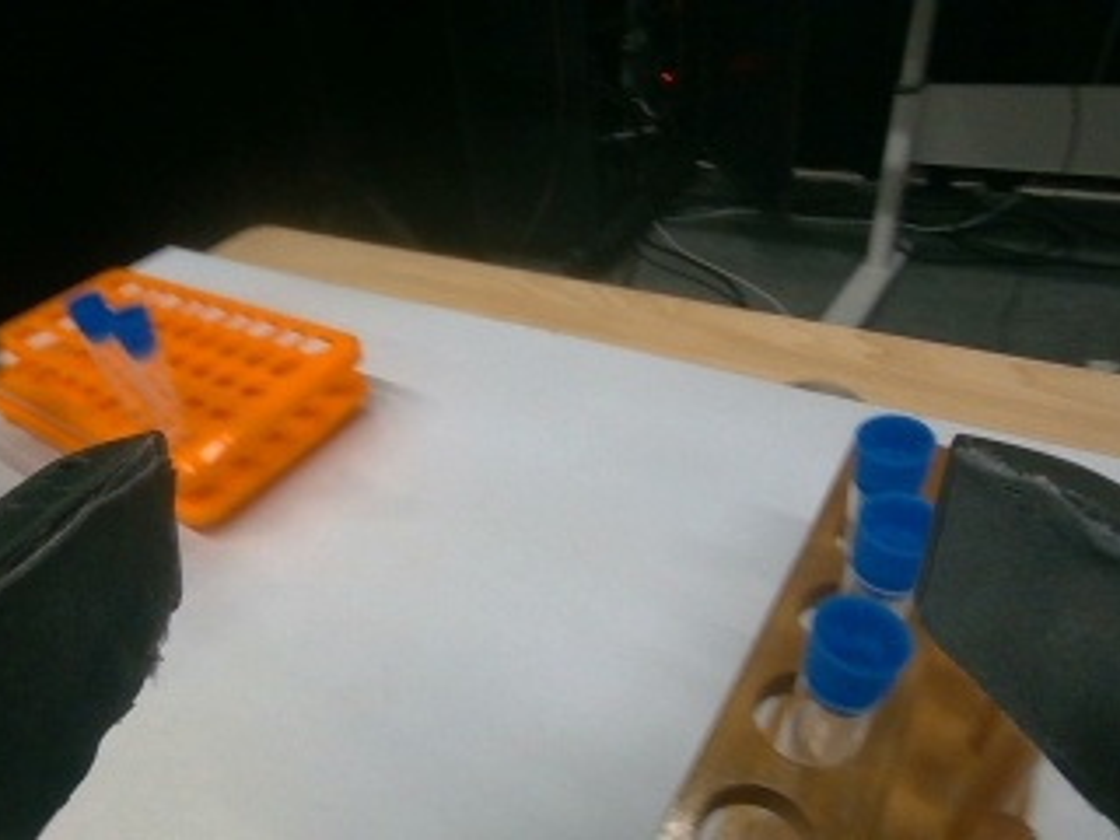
End to end, the blue cap @ x=859, y=652 spans about two centimetres.
The distance of the orange rack @ x=264, y=376 from the blue cap @ x=859, y=652 is about thirty-one centimetres.
